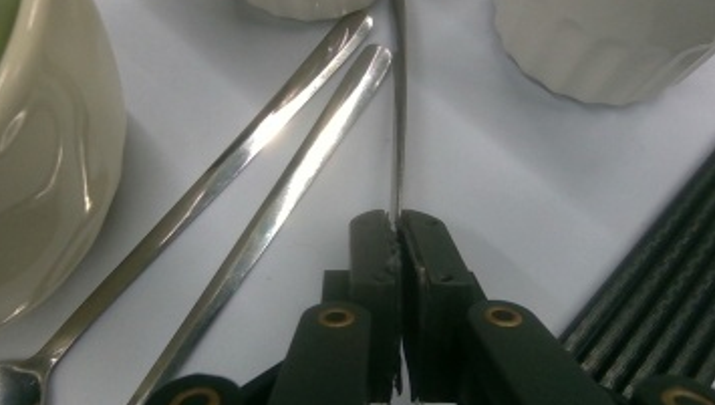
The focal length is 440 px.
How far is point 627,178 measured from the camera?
0.123 m

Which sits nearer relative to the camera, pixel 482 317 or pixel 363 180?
pixel 482 317

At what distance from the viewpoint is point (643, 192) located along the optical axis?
122mm

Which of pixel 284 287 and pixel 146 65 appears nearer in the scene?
pixel 284 287

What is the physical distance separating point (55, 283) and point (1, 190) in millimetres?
42

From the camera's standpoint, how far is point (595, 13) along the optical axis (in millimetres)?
102

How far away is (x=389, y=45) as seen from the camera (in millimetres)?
139

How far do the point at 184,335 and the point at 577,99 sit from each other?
126 millimetres

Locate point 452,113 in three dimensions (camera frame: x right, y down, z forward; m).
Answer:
(0.028, -0.026, 0.131)

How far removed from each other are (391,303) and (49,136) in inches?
2.48

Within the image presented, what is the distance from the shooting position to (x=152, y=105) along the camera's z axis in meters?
0.132

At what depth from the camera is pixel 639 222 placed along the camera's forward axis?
119 millimetres

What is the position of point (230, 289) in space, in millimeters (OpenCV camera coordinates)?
(-33, 23, 113)

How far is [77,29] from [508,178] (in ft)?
0.346

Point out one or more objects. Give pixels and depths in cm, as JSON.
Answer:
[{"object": "thin metal handle", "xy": [399, 103], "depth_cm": 13.2}]

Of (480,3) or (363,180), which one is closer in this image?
(363,180)

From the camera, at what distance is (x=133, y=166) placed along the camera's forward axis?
12.6 cm

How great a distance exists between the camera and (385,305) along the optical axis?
0.075 meters
